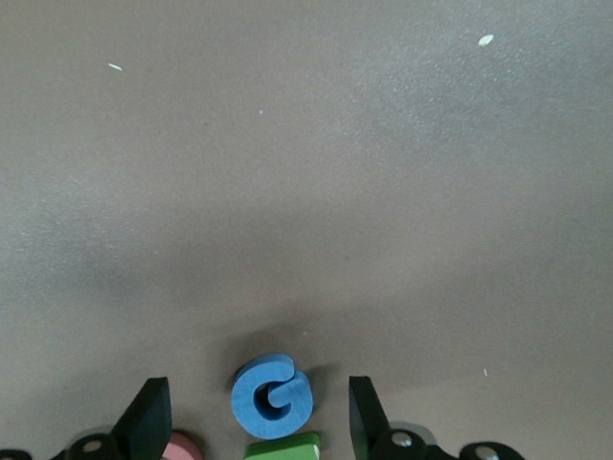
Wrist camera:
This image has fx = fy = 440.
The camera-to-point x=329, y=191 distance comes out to 16.5 cm.
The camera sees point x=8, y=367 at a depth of 17.2 cm.
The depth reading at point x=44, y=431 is 17.6 cm.
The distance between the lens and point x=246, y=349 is 17.3 cm.
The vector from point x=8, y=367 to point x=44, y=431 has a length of 3.1 cm.
